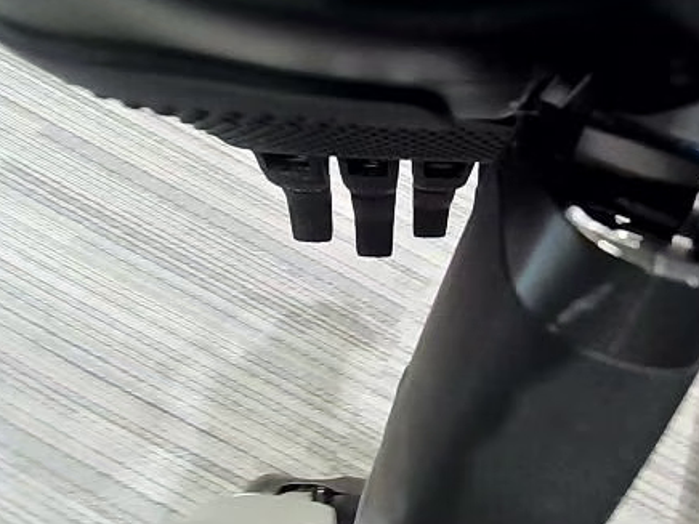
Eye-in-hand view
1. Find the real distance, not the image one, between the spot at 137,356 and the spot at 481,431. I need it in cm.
57.4 cm
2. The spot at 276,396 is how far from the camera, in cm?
57.5 cm
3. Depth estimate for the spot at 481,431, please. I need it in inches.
2.6 in
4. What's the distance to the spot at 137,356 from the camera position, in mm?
580 mm
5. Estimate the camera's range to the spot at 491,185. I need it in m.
0.066 m
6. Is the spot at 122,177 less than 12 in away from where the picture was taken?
no
